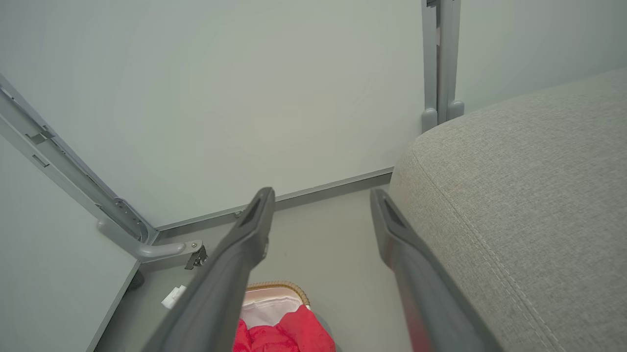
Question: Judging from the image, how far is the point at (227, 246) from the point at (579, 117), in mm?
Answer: 390 millimetres

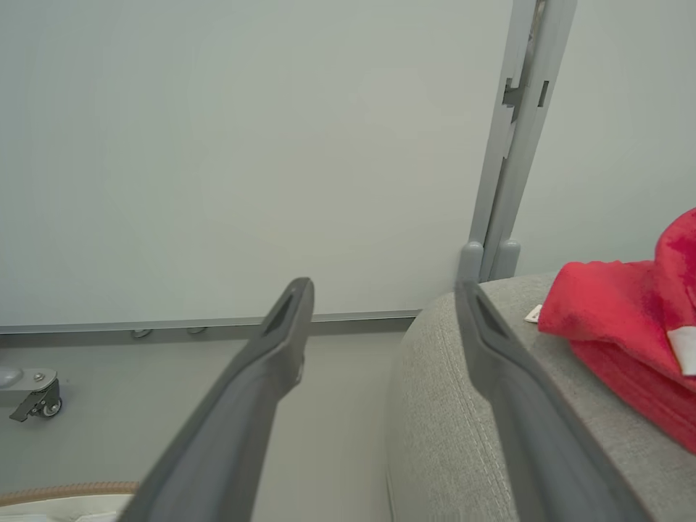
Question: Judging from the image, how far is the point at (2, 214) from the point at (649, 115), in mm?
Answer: 1009 millimetres

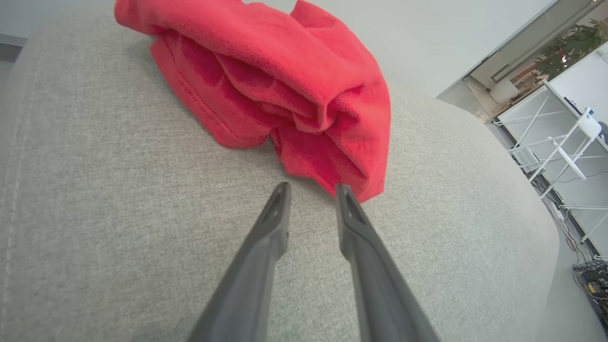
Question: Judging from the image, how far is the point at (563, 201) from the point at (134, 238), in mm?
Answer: 3776 millimetres

